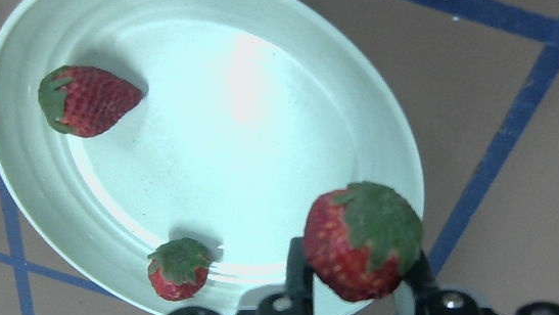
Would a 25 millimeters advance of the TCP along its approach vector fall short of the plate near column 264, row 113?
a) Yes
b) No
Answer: a)
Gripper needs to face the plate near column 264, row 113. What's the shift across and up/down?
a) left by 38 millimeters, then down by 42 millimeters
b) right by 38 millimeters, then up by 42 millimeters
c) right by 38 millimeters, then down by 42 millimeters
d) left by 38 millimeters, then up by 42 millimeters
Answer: d)
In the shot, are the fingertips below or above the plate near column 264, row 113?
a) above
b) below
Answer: b)
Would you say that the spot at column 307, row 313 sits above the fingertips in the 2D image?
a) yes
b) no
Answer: b)
